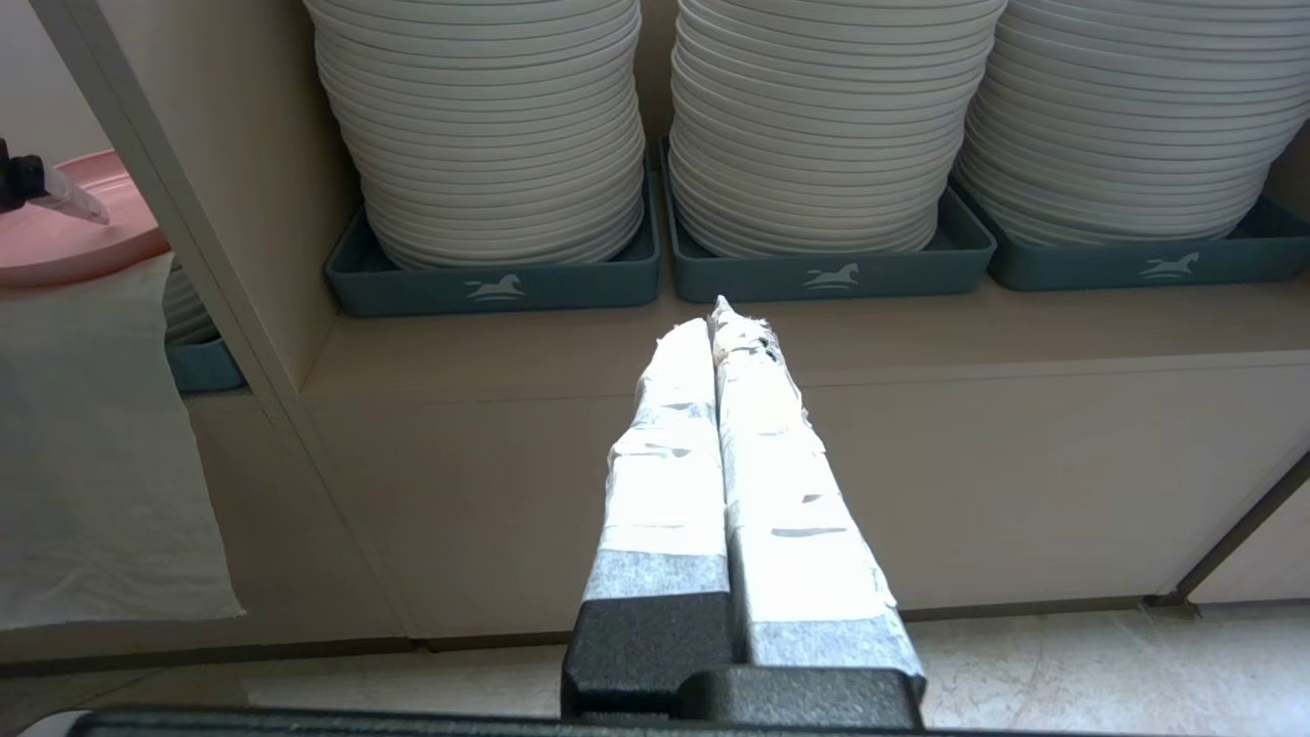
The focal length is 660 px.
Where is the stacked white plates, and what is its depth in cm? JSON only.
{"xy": [491, 123], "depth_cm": 43.6}
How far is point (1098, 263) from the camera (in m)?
0.517
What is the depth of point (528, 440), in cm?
48.9
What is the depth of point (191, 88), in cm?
35.6
